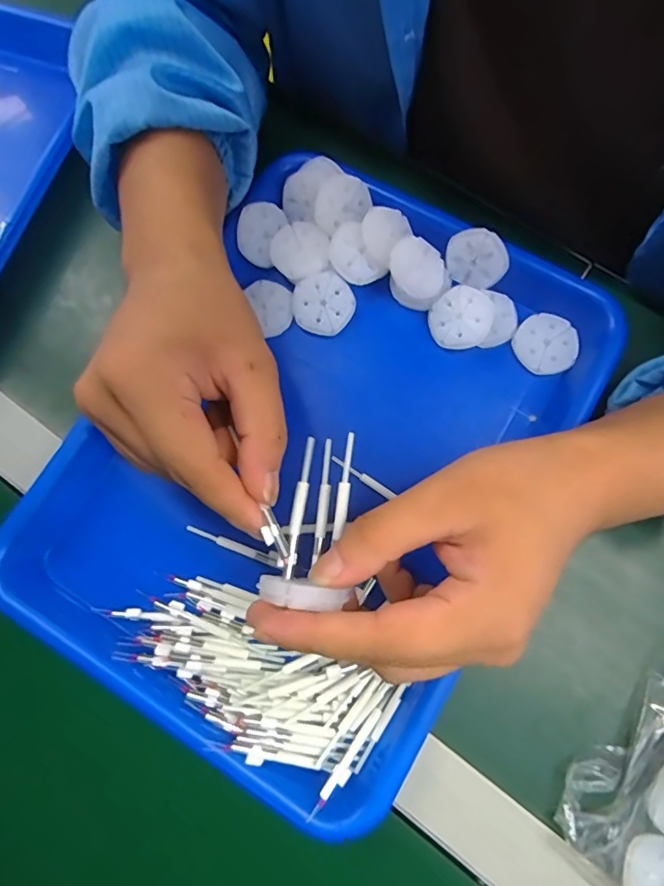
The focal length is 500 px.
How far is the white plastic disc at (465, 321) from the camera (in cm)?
31.1
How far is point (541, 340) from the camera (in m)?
0.307
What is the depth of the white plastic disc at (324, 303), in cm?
32.0
